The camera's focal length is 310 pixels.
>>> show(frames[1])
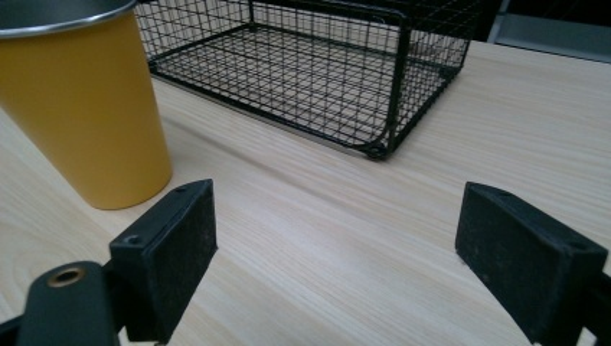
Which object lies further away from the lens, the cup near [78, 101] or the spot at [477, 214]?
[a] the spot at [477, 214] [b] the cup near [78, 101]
b
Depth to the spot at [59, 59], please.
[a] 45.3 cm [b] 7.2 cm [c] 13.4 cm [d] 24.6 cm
c
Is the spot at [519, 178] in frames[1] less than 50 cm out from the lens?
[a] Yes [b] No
a
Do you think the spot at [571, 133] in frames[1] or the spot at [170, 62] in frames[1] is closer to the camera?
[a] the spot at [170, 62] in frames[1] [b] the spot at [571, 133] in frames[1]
b
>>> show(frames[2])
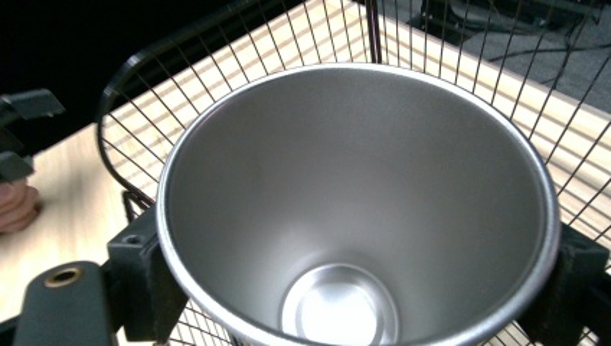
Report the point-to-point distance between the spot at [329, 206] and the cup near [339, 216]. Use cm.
0.6 cm
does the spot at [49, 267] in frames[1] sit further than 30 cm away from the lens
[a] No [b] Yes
a
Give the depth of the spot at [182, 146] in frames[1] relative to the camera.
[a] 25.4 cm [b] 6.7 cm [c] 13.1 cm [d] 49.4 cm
a
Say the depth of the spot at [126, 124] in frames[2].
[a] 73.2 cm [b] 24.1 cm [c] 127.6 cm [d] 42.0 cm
d
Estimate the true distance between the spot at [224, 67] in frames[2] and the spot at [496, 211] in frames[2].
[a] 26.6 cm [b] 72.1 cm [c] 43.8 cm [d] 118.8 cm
c
